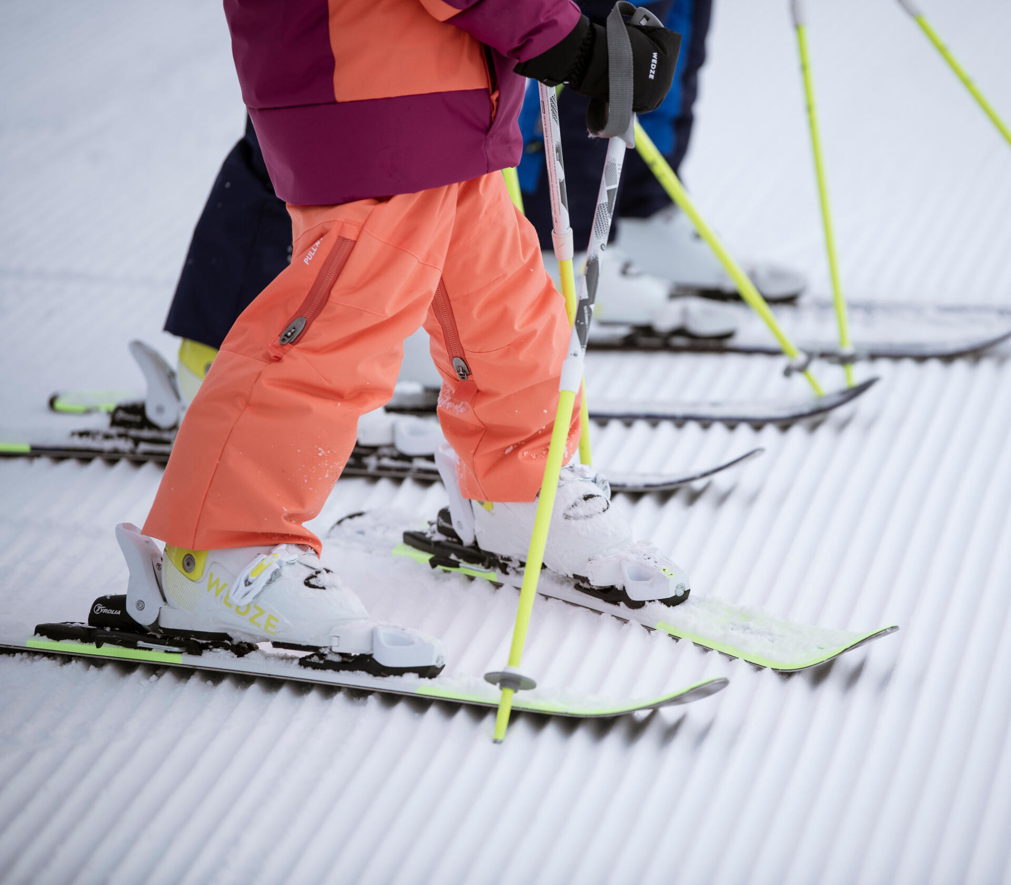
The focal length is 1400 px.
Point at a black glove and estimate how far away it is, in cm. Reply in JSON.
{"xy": [594, 62], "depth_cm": 108.4}
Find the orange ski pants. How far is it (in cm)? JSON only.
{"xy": [356, 363], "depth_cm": 112.1}
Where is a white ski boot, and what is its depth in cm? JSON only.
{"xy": [263, 605], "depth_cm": 118.0}
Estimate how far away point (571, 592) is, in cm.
131.0
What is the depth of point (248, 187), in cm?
155.3
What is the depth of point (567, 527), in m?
1.28
